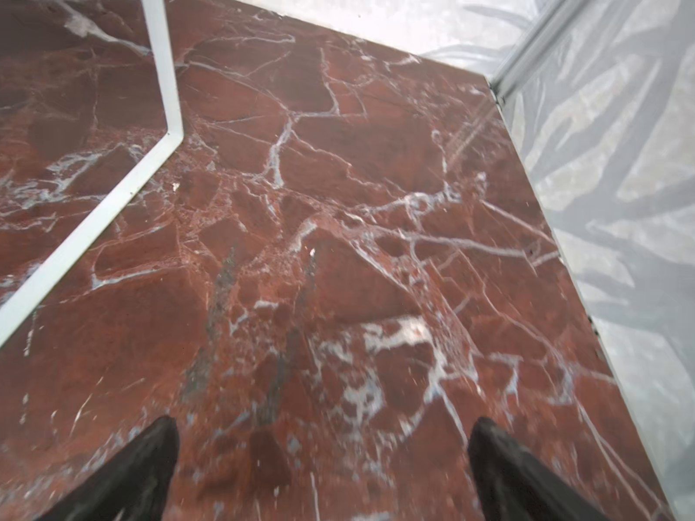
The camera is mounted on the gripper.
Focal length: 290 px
Measured from the camera, the closer of the surface at (x=529, y=128) and the surface at (x=43, y=130) is the surface at (x=43, y=130).
When the surface at (x=534, y=438) and the surface at (x=279, y=321) are compared by distance to the camera, the closer is the surface at (x=279, y=321).
The z-distance from the camera to the surface at (x=185, y=267) is 17.0 cm.
In this image, the depth of the surface at (x=425, y=285) is roughly 22.9 cm.
Seen from the camera, the surface at (x=200, y=143) lies at a depth of 21.2 cm.
